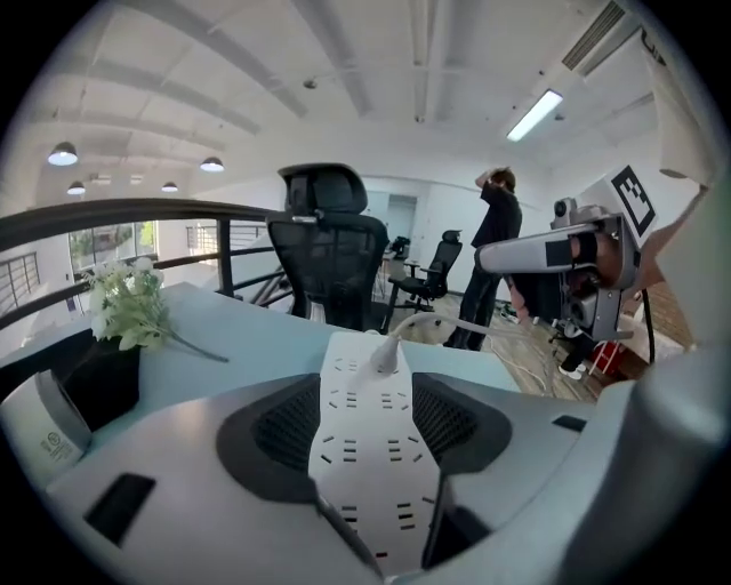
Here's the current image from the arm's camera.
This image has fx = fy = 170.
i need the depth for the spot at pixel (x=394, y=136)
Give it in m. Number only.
2.789
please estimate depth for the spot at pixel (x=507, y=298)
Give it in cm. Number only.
304.6
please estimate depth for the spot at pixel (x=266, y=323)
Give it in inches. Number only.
10.7
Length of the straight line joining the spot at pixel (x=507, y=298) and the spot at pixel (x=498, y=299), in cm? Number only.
21.1
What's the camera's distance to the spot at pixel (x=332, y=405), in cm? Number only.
10.8
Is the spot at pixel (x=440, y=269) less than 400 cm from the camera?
Yes.
